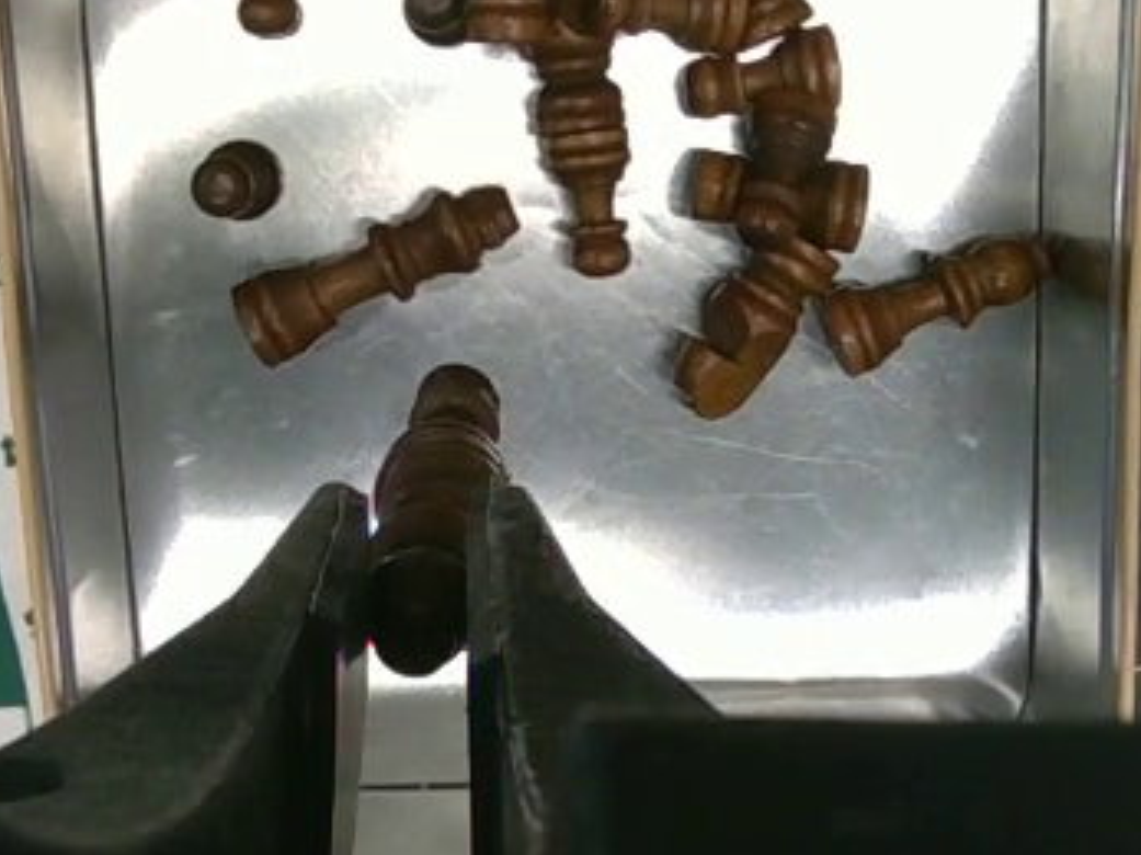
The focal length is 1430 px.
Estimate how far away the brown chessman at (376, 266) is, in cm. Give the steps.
Real span ≈ 5.4 cm
Edge pixels: (243, 331), (507, 204)
Span in the image = √((507 - 243)² + (331 - 204)²) = 293 px
Depth = focal length × real span / span in the image = 1430 × 5.4 / 293 = 26.4 cm
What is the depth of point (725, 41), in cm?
25.1
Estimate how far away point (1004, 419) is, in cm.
27.7
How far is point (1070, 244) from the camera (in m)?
0.258
